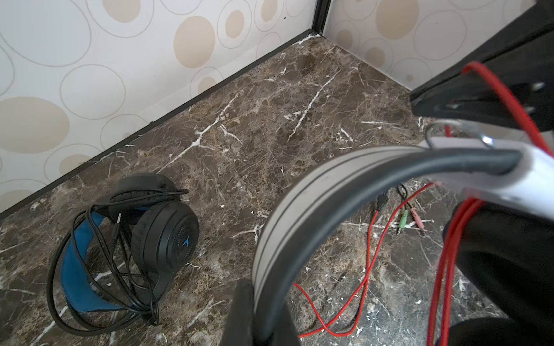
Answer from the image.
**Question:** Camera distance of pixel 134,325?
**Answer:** Estimated at 31.6 cm.

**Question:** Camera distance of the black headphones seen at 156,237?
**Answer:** Estimated at 27.9 cm.

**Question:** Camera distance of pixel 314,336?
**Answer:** Estimated at 33.5 cm.

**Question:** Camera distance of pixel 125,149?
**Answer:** Estimated at 44.0 cm.

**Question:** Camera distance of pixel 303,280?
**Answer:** Estimated at 36.6 cm.

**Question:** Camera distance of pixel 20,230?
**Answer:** Estimated at 35.2 cm.

